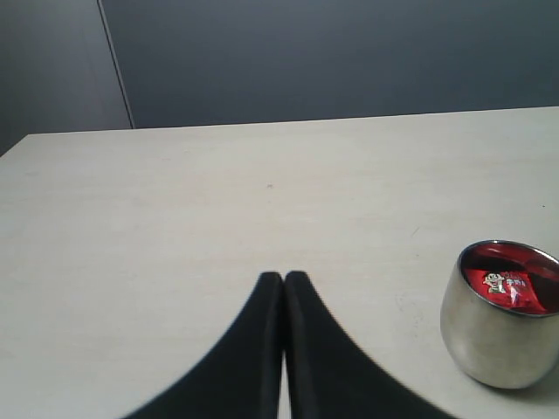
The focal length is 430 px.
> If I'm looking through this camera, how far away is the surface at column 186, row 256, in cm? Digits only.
43.9
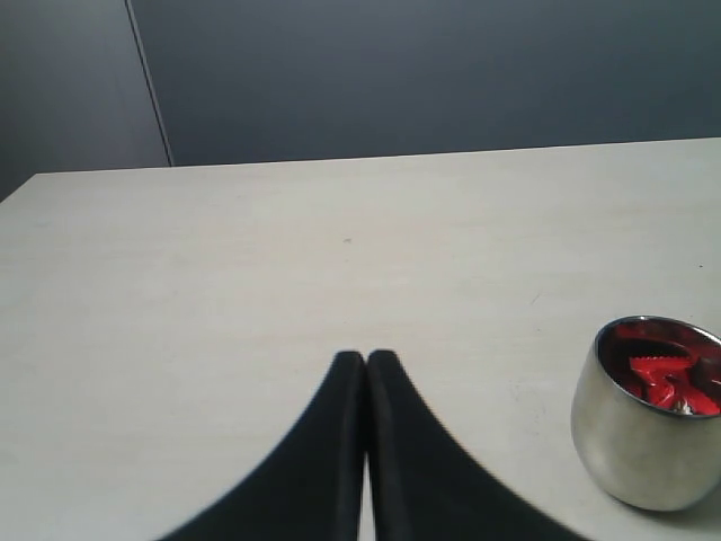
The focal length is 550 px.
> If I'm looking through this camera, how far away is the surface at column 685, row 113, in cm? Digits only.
94.9
